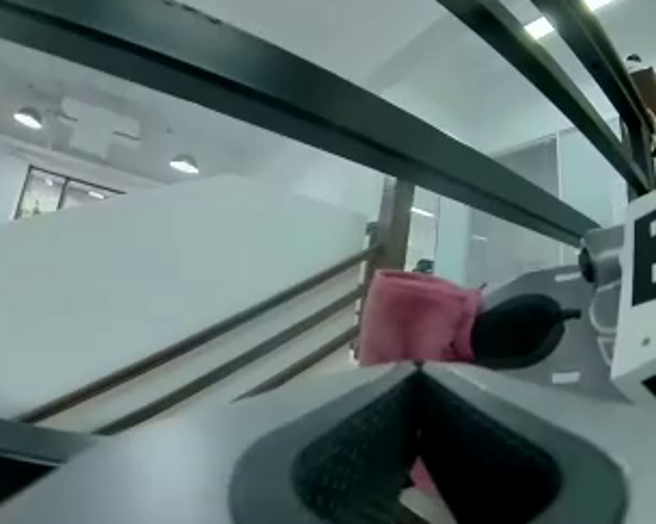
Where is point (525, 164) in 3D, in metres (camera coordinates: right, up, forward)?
(2.004, 0.982, 2.841)

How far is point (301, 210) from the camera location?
158.8 centimetres

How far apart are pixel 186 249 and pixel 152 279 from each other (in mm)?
182

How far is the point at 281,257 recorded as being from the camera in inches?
60.29

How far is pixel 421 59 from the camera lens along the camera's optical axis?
5.805ft

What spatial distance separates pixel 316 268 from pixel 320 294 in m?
0.124

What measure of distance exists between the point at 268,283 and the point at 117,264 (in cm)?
61.9

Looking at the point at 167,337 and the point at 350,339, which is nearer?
the point at 167,337

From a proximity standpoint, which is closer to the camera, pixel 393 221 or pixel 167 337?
pixel 167 337

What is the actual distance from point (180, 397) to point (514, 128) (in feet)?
11.755

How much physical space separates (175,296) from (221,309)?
18.8 cm

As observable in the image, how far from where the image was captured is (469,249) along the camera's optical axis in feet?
11.287

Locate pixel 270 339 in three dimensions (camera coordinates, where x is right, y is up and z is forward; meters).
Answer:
(-0.252, -0.338, 1.468)

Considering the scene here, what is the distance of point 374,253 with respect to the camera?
1.721 m

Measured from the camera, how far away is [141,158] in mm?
5665

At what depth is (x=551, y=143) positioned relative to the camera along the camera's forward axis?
8.374ft

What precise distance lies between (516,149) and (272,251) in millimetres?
2829

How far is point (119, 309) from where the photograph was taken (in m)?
1.258

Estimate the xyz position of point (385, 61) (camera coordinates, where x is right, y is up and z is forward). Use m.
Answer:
(0.322, 1.309, 1.873)

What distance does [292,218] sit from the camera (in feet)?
5.140
